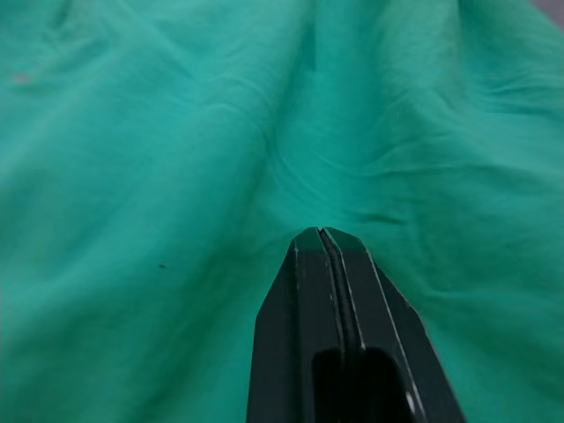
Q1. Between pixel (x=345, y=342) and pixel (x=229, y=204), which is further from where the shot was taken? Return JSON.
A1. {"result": "pixel (x=229, y=204)"}

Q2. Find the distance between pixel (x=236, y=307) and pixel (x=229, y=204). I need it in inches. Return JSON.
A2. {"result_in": 1.0}

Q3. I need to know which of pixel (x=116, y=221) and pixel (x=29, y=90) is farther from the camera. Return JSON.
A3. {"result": "pixel (x=29, y=90)"}

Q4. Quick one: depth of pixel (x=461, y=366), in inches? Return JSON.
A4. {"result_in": 3.0}

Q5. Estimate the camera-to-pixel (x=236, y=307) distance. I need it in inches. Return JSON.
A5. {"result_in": 3.2}

